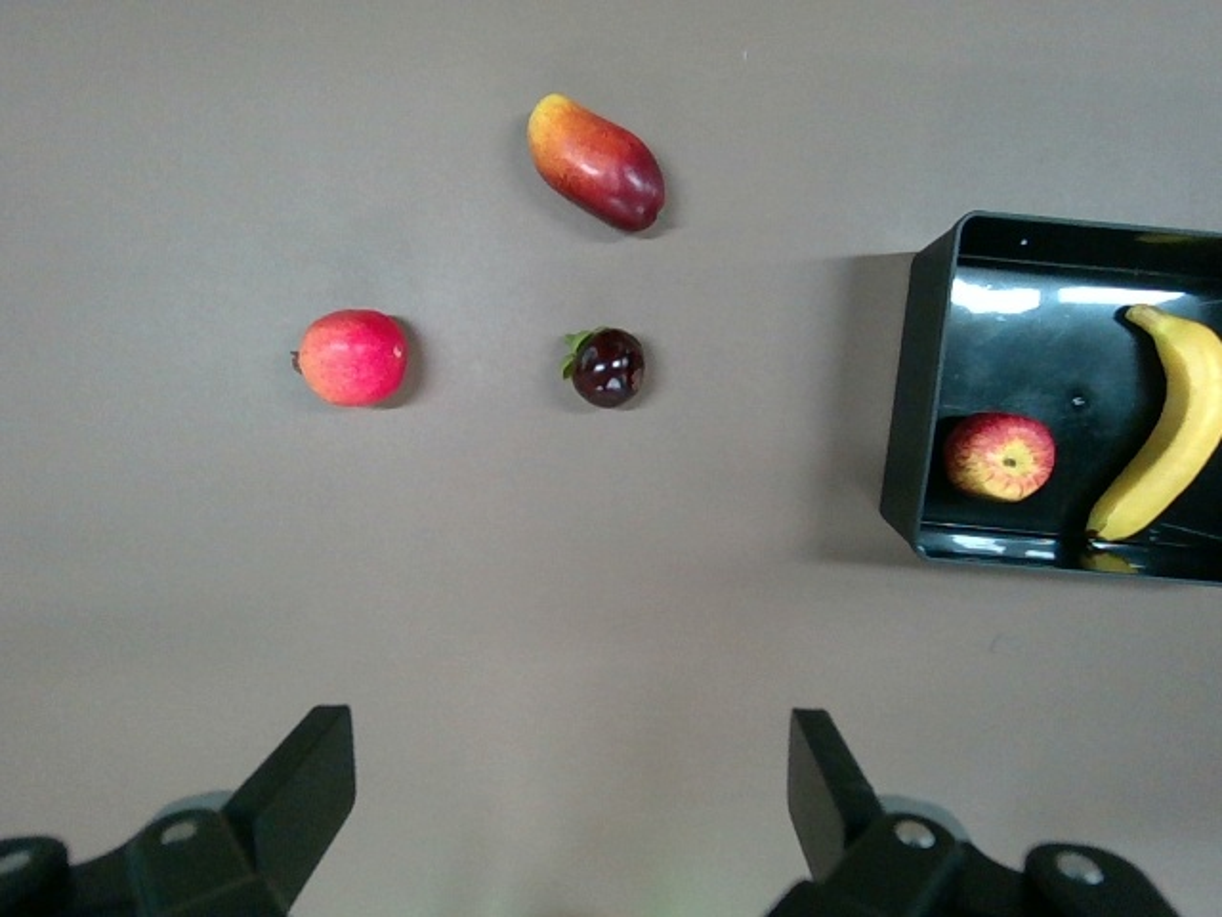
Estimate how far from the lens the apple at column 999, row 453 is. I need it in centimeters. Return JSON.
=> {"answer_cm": 54.5}
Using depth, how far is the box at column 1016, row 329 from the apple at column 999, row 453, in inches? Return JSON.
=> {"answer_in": 4.9}
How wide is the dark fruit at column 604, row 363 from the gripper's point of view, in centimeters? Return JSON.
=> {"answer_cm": 6.4}
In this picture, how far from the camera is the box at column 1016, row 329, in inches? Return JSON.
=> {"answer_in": 23.7}
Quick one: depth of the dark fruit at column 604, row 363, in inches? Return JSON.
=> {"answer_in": 22.0}
